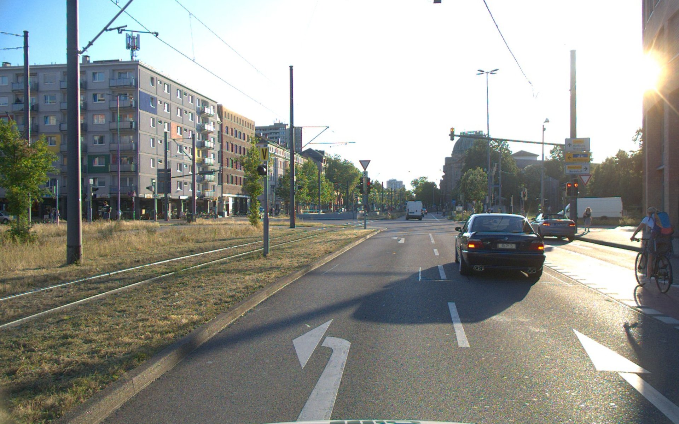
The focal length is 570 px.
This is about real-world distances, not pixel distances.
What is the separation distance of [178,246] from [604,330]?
18.0 metres

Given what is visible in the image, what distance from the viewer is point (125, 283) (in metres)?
11.5

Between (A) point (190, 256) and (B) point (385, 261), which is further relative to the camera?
(A) point (190, 256)

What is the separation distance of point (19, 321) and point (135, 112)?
76.9 metres

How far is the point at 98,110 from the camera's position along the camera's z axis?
79.8 m

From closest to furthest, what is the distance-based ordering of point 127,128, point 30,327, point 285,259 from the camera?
point 30,327 < point 285,259 < point 127,128

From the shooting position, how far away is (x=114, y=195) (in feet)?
259

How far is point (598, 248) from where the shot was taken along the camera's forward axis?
22.9 meters

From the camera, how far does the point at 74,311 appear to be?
839 cm

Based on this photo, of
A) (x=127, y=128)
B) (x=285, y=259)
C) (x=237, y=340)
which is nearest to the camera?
(x=237, y=340)

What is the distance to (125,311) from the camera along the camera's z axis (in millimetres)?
7927

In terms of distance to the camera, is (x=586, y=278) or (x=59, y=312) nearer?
(x=59, y=312)

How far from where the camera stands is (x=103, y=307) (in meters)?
8.38

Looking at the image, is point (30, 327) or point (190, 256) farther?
point (190, 256)

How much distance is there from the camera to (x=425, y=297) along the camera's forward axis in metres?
9.85

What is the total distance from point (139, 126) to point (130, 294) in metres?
74.6

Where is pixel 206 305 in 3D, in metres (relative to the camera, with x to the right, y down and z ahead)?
(-2.04, 1.35, 8.38)

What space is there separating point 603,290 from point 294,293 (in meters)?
5.98

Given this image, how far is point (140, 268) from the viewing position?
1426cm

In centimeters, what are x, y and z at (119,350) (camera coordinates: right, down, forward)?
(-221, 133, 560)

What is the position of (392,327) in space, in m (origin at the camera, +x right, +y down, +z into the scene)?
(0.62, 1.47, 7.42)

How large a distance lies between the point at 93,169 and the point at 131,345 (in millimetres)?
81482

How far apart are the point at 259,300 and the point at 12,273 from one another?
7.40 metres
